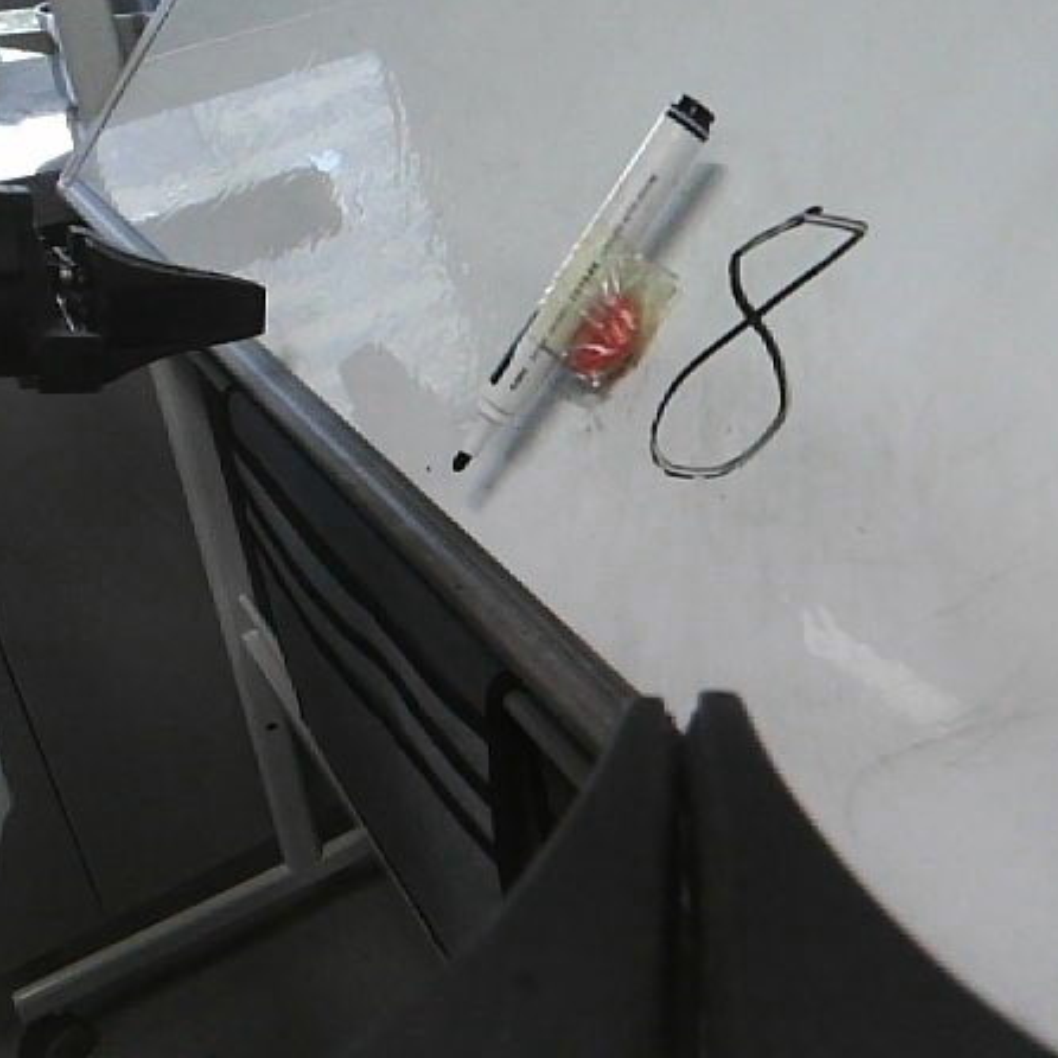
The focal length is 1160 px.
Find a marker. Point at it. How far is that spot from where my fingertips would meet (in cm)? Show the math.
Where the fingertips would meet: at (687, 779), depth ≈ 11.7 cm
Marker: at (641, 193), depth ≈ 35.7 cm
Ahead = object depth - fingertip depth = 35.7 - 11.7 = 24.0 cm
Right of the fingertips ≈ -1.3 cm
Down from the fingertips ≈ -11.5 cm
Total distance = √(ahead² + right² + down²) = √(24.0² + (-1.3)² + (-11.5)²) = 26.6 cm
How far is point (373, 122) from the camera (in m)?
0.551
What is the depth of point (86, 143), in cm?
83.6
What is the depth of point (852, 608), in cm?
27.9
